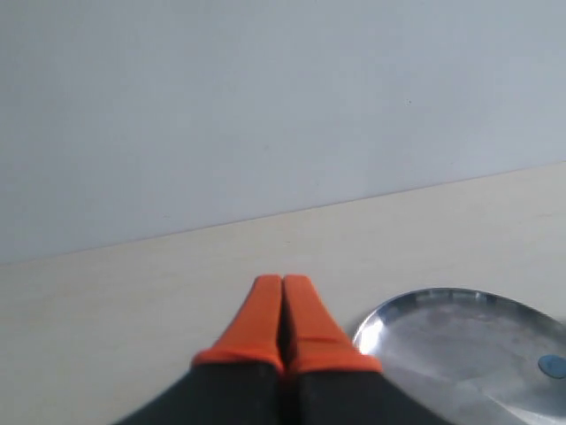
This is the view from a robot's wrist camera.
> how much to move the arm left or right and up or down so it lines up with the soap blob
right 0.273 m, down 0.248 m
> Along the viewing direction, how far away is the soap blob?
approx. 0.446 m
